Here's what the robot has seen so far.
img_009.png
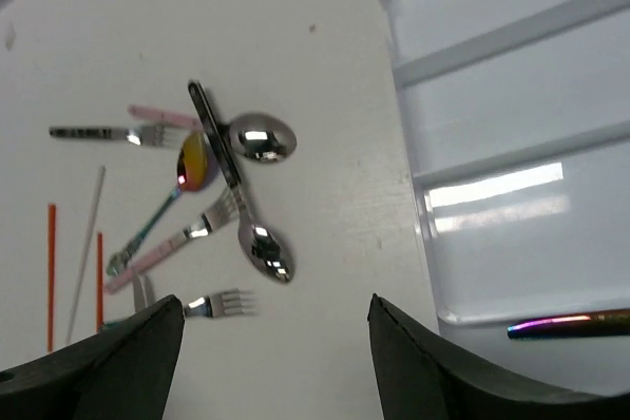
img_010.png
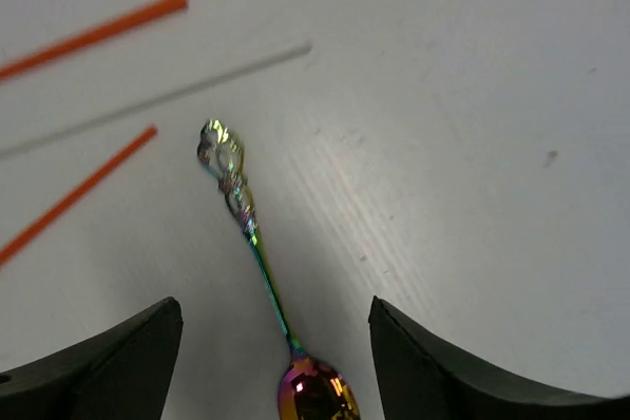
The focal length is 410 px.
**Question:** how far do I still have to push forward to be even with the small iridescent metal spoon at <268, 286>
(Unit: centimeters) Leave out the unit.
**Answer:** 5.2

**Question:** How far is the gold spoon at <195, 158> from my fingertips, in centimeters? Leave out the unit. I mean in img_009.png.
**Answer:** 27.4

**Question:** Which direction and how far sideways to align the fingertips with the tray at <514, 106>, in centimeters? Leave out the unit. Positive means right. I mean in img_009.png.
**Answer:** 15.8

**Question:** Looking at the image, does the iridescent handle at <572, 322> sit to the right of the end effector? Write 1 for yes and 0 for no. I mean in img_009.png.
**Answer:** 1

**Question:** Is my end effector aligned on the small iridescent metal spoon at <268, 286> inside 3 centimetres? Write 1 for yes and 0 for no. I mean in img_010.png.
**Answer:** 0

